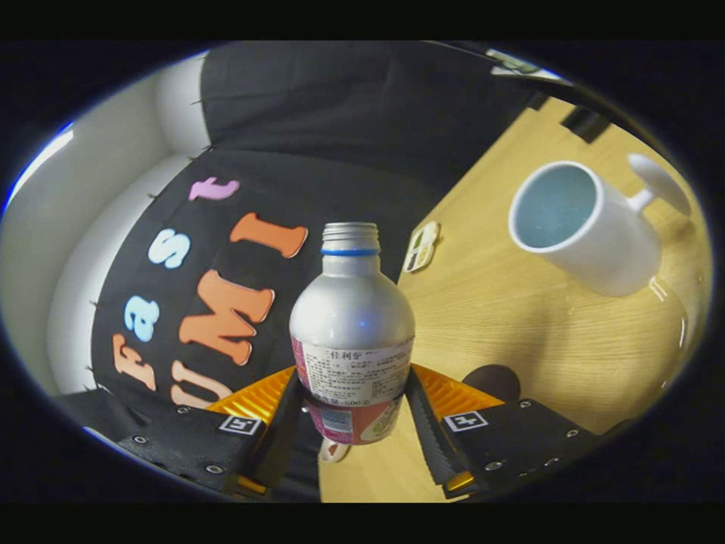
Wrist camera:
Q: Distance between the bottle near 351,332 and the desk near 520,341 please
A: 7.7 inches
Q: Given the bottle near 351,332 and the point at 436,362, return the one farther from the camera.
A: the point at 436,362
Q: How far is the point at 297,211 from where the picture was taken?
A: 38.1 inches
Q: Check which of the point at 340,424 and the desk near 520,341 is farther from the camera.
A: the desk near 520,341
